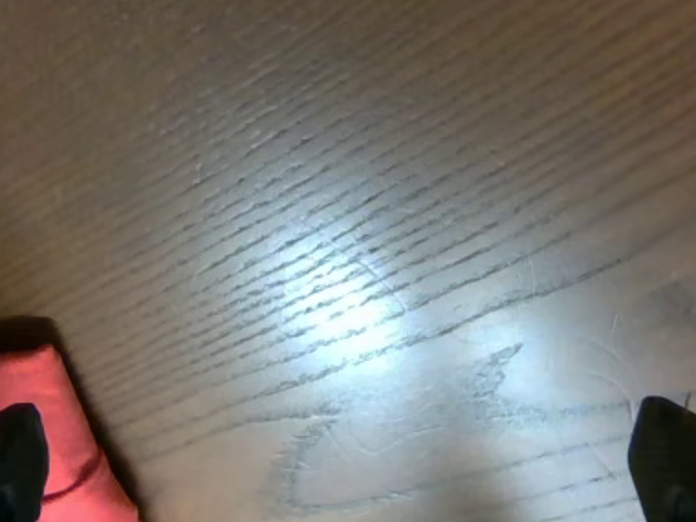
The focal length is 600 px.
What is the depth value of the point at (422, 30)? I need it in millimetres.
Roughly 165mm from the viewpoint.
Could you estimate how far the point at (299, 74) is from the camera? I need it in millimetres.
Looks like 171mm.
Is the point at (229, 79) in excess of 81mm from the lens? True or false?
True.
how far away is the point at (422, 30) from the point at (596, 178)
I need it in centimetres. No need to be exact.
7cm or so.
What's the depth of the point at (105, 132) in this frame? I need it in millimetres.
Around 181mm.
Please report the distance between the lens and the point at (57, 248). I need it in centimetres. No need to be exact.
Its depth is about 20cm.
